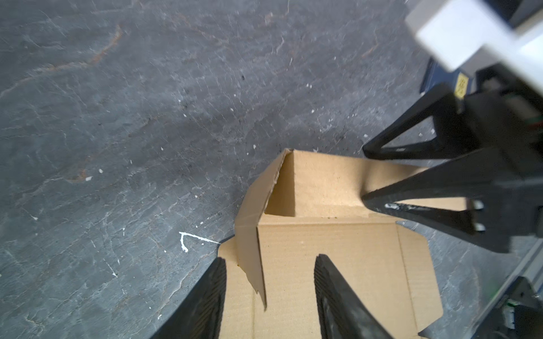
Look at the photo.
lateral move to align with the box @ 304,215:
2.5 cm right
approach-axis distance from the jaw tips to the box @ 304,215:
4.2 cm
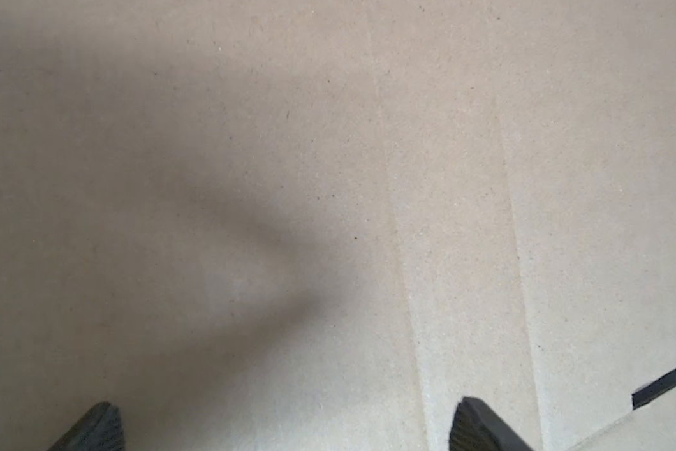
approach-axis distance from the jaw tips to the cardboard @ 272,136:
5.0 cm
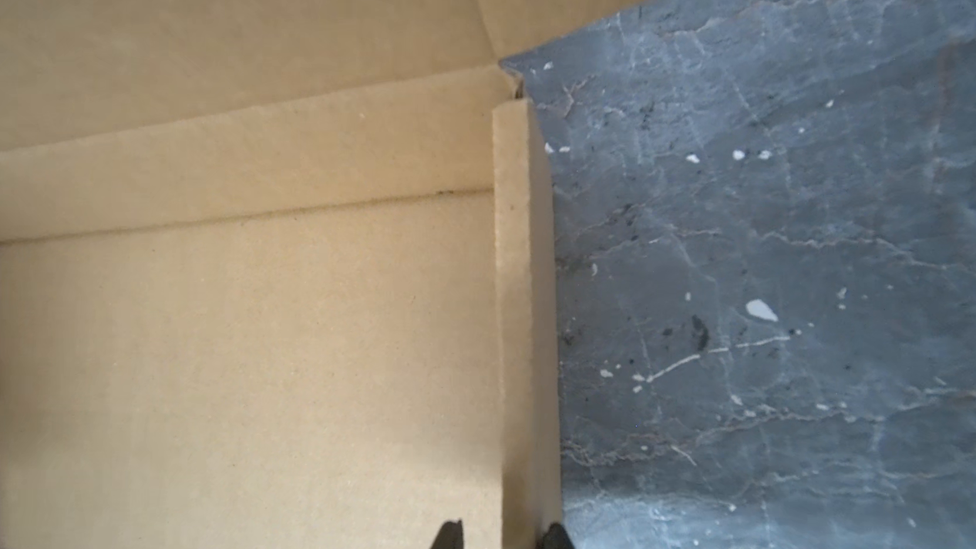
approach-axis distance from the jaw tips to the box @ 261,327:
7.7 cm
